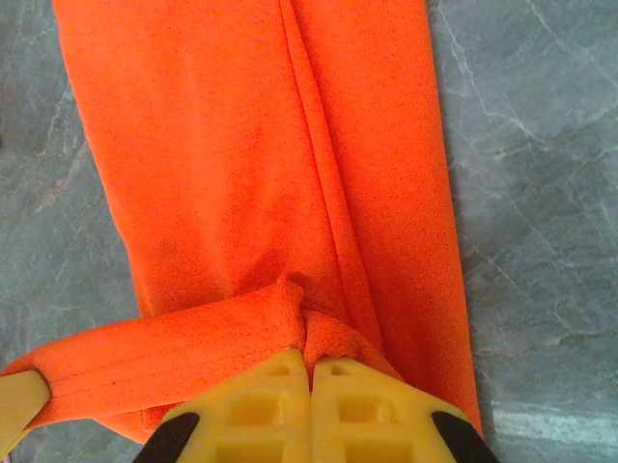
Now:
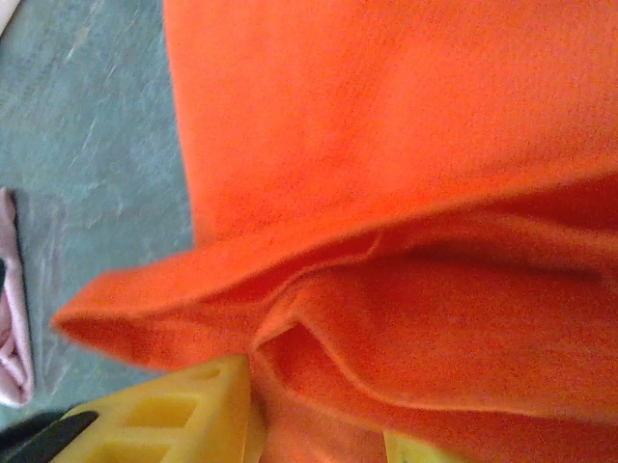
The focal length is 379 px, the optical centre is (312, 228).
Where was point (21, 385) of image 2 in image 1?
out of view
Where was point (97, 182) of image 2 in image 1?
[70, 306]
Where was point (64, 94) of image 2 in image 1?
[34, 236]
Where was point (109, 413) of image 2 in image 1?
on the gripper
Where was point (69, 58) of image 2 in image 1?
[38, 211]
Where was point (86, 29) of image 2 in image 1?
[53, 196]
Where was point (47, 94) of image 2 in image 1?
[17, 232]
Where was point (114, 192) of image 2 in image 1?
[87, 315]
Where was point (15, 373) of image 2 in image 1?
out of view
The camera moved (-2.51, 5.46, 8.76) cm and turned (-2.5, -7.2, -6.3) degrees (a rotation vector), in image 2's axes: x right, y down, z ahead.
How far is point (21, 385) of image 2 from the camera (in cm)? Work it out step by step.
In image 1: out of view, so can't triangulate
Depth ≈ 35.0 cm
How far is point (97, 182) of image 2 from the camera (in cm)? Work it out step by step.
In image 1: (70, 306)
Lens distortion: small
With the camera's turn undone = (70, 306) rotated by (2.5, 7.2, 6.3) degrees = (128, 262)
Parallax in y = 262 − 182 = 80 px
Pixels from centre = 262 − 228 = 34 px
Depth = (focal length × move down − pixels from centre × move ahead) ÷ parallax = (379 × 5.46 − 34 × 8.76) ÷ 80 = (2069.34 − 297.84) ÷ 80 = 1771.5 ÷ 80 = 22.1 cm
